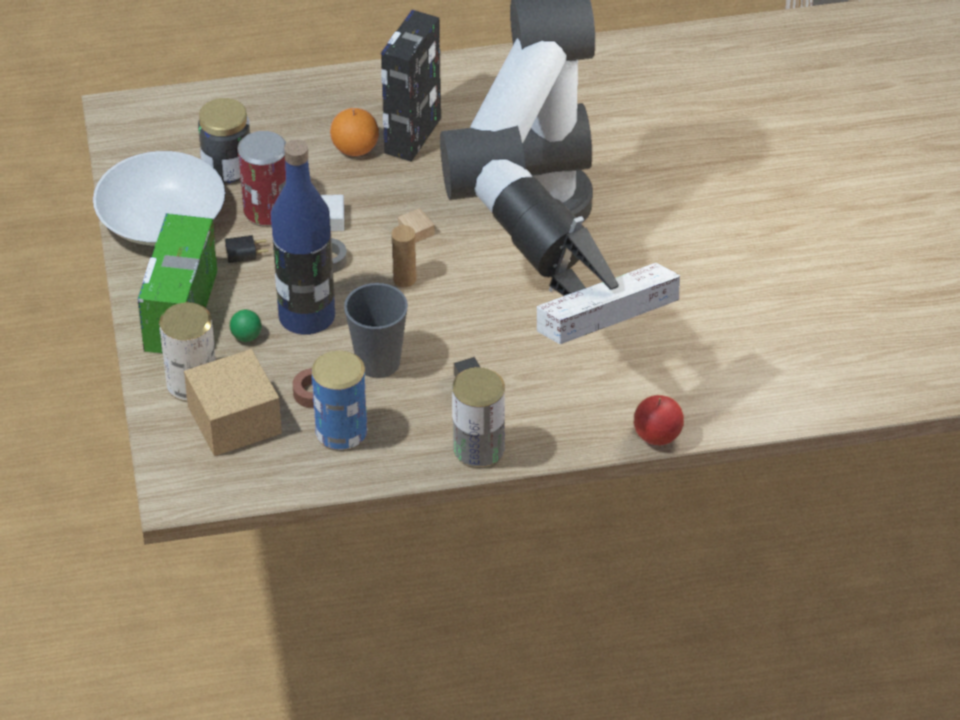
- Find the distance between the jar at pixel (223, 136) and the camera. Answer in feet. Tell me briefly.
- Approximately 13.8 feet.
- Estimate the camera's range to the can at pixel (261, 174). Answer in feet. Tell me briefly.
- The camera is 13.5 feet from the can at pixel (261, 174).
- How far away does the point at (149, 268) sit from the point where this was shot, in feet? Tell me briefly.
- It's roughly 13.1 feet from the lens.
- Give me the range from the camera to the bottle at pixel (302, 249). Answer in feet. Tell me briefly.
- The bottle at pixel (302, 249) sits about 12.9 feet away.
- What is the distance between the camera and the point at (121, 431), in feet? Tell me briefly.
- It's roughly 15.9 feet from the lens.
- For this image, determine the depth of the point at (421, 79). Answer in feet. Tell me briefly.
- Estimated at 13.8 feet.
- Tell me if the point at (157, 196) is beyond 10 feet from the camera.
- yes
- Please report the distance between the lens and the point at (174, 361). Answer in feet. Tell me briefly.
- Roughly 12.9 feet from the viewpoint.
